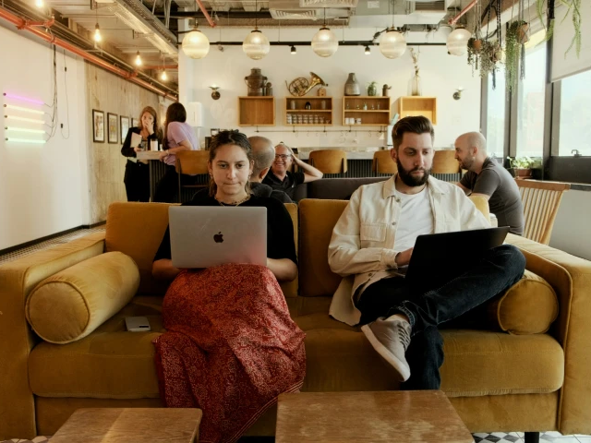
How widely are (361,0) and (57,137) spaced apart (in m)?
5.02

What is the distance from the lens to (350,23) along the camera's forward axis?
9216mm

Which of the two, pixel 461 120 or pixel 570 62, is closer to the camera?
pixel 570 62

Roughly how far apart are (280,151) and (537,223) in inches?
70.4

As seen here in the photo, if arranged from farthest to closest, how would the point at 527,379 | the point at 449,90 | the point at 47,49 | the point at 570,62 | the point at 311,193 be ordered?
the point at 449,90 > the point at 47,49 > the point at 570,62 > the point at 311,193 > the point at 527,379

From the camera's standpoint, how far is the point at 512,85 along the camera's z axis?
556 cm

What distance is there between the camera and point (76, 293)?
6.39 feet

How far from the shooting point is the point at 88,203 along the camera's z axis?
370 inches

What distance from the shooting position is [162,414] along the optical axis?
4.65 feet

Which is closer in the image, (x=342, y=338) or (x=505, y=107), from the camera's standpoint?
(x=342, y=338)

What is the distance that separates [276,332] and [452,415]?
689 mm

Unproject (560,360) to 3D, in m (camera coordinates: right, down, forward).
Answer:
(0.93, 0.48, 1.93)

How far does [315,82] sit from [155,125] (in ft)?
12.8

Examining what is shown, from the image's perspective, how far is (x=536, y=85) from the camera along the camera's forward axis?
7409 millimetres

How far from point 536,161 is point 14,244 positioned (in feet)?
21.6

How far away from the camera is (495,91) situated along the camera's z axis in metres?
9.00

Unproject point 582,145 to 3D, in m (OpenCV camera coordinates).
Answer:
(3.23, -0.86, 6.22)

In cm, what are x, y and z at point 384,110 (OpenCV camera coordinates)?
(154, -191, 962)

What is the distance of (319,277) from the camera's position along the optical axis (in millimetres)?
2558

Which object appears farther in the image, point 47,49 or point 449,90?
point 449,90

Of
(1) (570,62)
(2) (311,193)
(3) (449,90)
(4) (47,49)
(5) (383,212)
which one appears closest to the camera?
(5) (383,212)

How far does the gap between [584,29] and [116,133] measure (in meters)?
8.10

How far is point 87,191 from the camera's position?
9.37 metres
